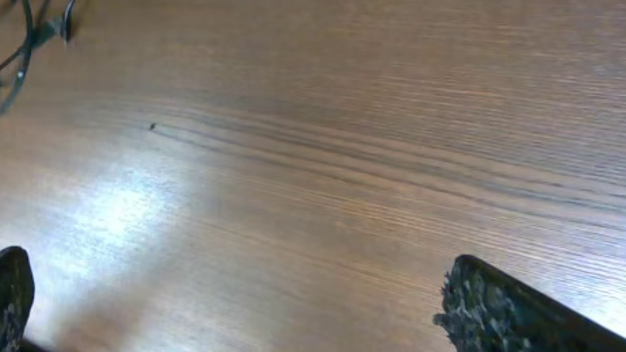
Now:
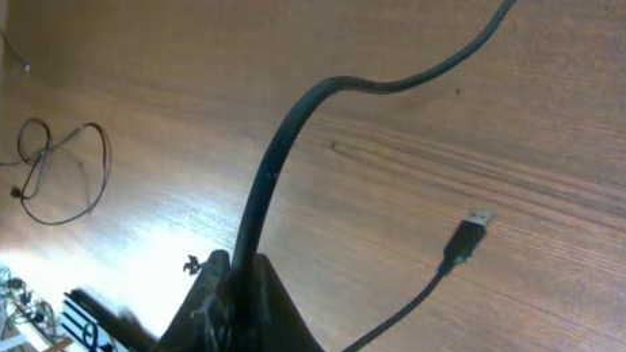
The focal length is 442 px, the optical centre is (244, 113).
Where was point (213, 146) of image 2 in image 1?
[39, 140]
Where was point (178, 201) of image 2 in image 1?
[20, 202]
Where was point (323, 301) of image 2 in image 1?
[175, 287]
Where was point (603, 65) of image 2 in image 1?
[392, 10]
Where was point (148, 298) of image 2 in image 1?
hidden
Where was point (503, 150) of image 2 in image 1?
[311, 115]
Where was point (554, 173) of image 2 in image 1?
[360, 135]
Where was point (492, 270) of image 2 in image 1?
[318, 239]
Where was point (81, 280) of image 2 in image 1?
out of view
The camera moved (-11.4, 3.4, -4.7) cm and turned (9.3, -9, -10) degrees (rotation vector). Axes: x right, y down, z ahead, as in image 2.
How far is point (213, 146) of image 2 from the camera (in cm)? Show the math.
Same point in image 1: (39, 140)
Lens distortion: small
Without the rotation = (39, 140) rotated by (-9.3, 9, 10) degrees = (108, 180)
Disparity in x = 108 - 213 = -105 px
Pixels from centre = 108 - 244 = -136 px
Depth = (focal length * move right - pixels from centre * move ahead) / disparity = (442 * (-11.4) - (-136) * (-4.7)) / (-105) = (-5038.8 - 639.2) / (-105) = -5678 / (-105) = 54.1 cm
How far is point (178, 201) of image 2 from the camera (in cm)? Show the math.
Same point in image 1: (20, 202)
Lens distortion: small
Without the rotation = (20, 202) rotated by (-9.3, 9, 10) degrees = (77, 237)
Disparity in x = 77 - 178 = -101 px
Pixels from centre = 77 - 244 = -167 px
Depth = (focal length * move right - pixels from centre * move ahead) / disparity = (442 * (-11.4) - (-167) * (-4.7)) / (-101) = (-5038.8 - 784.9) / (-101) = -5823.7 / (-101) = 57.7 cm
